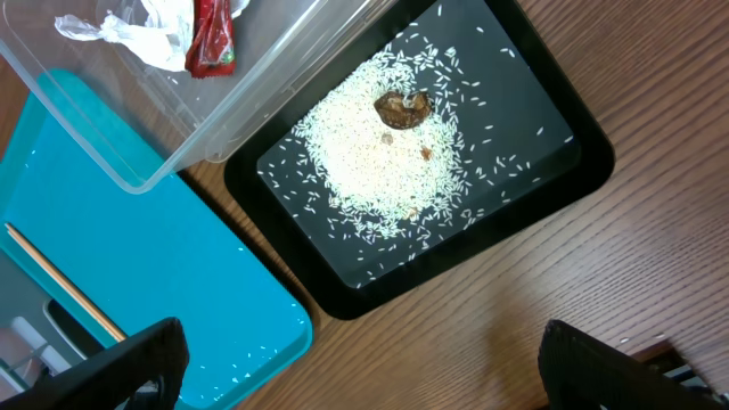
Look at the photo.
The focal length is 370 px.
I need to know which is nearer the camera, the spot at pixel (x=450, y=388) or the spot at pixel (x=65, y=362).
Going with the spot at pixel (x=450, y=388).

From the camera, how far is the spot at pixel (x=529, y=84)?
I'd say 11.0 inches.

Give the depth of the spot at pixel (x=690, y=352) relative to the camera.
That's 12.3 inches.

